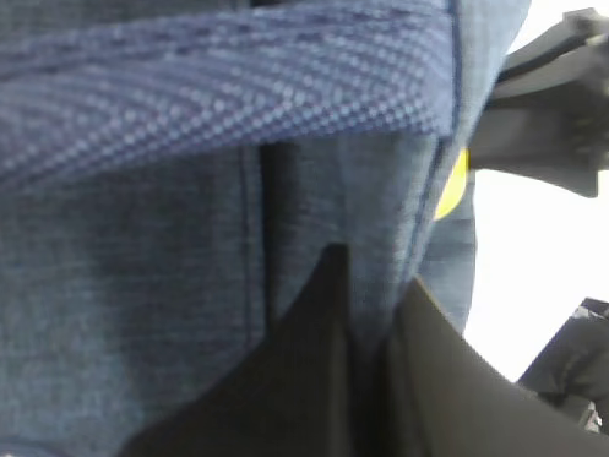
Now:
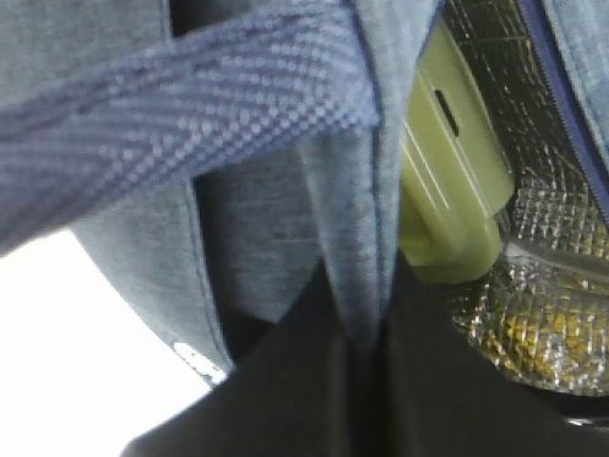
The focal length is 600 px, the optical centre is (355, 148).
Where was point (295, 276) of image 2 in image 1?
moved
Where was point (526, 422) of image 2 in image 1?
on the gripper
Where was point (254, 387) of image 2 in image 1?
on the gripper
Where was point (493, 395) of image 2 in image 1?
on the gripper
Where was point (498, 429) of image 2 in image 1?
on the gripper
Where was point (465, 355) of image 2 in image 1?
on the gripper
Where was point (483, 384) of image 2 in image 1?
on the gripper
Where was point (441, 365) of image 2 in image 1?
on the gripper
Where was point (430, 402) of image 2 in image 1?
on the gripper
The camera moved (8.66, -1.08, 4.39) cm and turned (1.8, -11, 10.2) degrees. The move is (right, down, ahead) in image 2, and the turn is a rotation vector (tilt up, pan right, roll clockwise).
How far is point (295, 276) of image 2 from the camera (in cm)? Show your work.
Match in image 1: it moved, so can't triangulate
Depth by eye: about 11.2 cm
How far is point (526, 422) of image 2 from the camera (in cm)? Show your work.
Match in image 1: it moves with the camera, so can't triangulate
Depth by eye: about 6.5 cm
